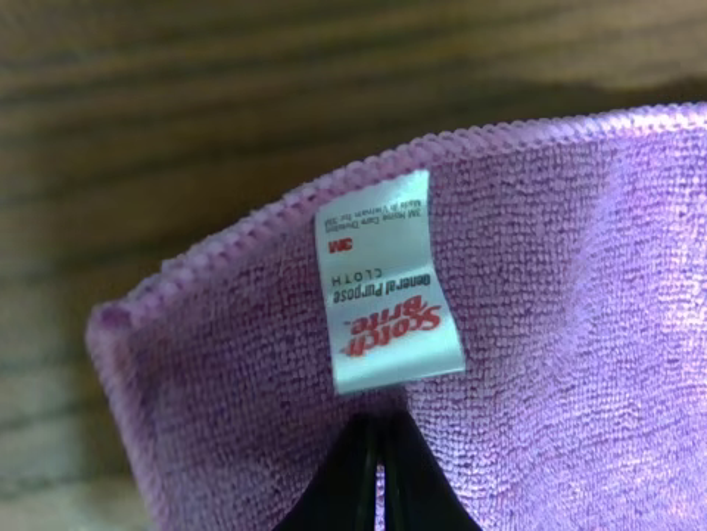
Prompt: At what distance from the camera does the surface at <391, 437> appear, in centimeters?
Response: around 8.2 centimeters

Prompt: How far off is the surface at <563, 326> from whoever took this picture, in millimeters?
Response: around 102 millimeters

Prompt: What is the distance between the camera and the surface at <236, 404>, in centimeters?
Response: around 9.1 centimeters

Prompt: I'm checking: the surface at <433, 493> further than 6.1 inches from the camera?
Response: no

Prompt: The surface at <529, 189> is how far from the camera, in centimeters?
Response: around 9.5 centimeters

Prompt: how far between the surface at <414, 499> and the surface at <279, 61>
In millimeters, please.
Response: around 70 millimeters

